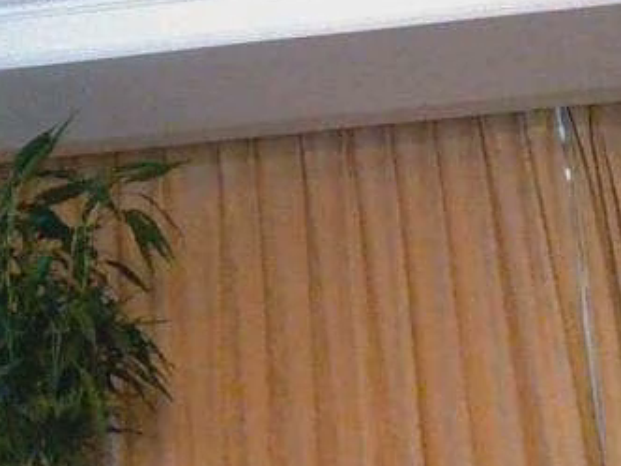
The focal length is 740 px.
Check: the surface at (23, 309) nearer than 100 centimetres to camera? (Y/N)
N.
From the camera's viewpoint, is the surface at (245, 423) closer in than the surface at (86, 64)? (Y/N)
N.
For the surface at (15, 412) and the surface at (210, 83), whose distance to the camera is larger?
The surface at (210, 83).
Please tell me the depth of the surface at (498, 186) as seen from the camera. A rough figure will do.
279 centimetres.
